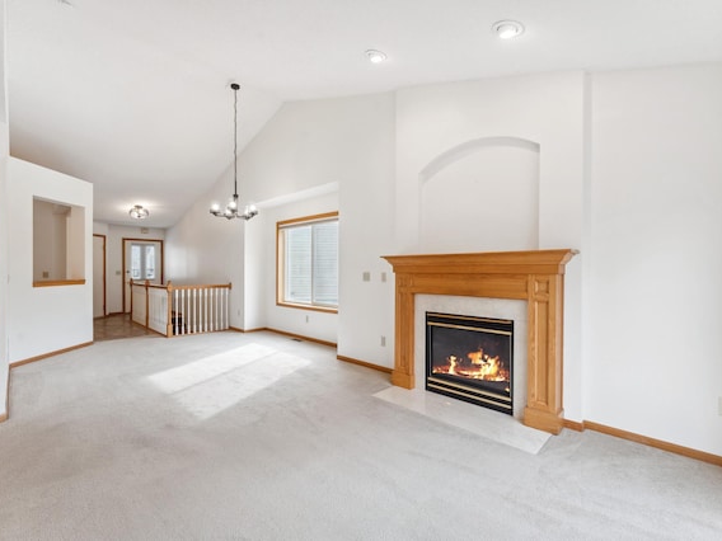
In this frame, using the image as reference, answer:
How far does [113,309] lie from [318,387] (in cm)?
806

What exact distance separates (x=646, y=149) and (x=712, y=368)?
1.56 meters

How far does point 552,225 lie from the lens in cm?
301

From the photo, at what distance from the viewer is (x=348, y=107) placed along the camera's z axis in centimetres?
483

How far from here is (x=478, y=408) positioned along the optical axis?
131 inches

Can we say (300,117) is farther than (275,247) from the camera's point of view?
No

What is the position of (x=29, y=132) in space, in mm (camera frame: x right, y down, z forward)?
(-4680, -1948, 5181)

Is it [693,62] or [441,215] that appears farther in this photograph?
[441,215]

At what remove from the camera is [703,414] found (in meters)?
2.49

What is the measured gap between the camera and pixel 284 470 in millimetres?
2276

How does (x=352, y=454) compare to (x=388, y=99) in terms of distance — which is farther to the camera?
(x=388, y=99)

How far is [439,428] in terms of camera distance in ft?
9.52

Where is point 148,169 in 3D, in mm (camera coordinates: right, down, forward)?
(-3895, -1847, 6729)

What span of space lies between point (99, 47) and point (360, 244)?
364 centimetres

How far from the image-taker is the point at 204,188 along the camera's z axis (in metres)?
7.92

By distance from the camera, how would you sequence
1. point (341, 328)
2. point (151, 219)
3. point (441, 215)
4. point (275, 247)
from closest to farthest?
point (441, 215)
point (341, 328)
point (275, 247)
point (151, 219)

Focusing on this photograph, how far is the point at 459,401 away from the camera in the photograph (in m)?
3.46

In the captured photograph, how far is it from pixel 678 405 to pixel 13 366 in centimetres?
678

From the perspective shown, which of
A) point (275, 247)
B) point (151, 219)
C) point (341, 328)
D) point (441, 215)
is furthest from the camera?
point (151, 219)

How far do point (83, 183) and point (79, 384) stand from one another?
10.9 feet

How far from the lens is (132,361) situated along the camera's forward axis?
190 inches

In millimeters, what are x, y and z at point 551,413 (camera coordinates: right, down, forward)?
(1459, 1099, 2859)

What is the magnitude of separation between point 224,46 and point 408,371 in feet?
11.8
